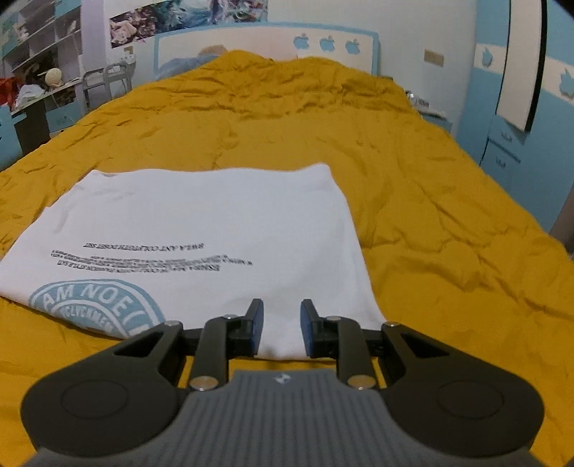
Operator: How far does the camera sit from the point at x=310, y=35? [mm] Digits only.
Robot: 1321
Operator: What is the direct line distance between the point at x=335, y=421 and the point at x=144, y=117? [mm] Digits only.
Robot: 1066
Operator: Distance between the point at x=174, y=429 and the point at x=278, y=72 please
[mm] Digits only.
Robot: 1372
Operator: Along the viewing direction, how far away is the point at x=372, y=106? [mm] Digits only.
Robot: 1020
